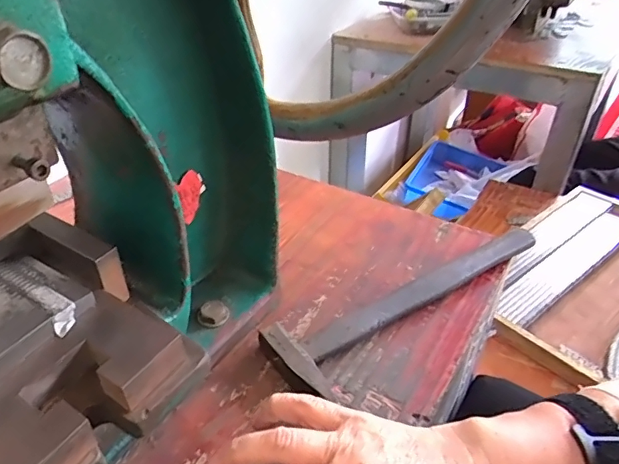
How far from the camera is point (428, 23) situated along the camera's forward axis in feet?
3.517

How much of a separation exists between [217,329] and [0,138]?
0.211 metres

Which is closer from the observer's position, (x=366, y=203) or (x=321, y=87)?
(x=366, y=203)

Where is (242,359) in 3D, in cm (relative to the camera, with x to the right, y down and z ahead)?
(-5.1, 9.8, 37.6)

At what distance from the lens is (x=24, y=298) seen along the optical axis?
0.863ft

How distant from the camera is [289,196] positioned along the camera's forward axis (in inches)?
21.39

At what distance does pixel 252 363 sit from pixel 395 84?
0.225m

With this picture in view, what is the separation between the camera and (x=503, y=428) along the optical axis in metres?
0.283

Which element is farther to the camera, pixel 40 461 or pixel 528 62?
pixel 528 62

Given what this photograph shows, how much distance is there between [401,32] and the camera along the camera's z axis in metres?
1.104

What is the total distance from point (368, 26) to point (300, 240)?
77.0cm

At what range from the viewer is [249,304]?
405 mm

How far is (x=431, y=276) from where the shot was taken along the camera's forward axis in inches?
17.19

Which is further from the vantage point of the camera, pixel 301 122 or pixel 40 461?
pixel 301 122

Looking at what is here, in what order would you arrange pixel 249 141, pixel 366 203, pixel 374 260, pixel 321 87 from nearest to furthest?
pixel 249 141 < pixel 374 260 < pixel 366 203 < pixel 321 87

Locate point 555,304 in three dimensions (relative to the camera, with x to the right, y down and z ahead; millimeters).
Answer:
(341, 101, 723)

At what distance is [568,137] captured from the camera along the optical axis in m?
0.978

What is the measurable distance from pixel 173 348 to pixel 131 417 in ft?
0.128

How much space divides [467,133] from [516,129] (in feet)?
0.791

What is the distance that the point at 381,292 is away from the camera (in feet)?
1.440

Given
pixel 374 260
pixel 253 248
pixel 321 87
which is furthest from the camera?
pixel 321 87

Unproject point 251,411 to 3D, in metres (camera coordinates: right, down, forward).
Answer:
(-0.040, 0.124, 0.343)

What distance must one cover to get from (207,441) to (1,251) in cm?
17.8
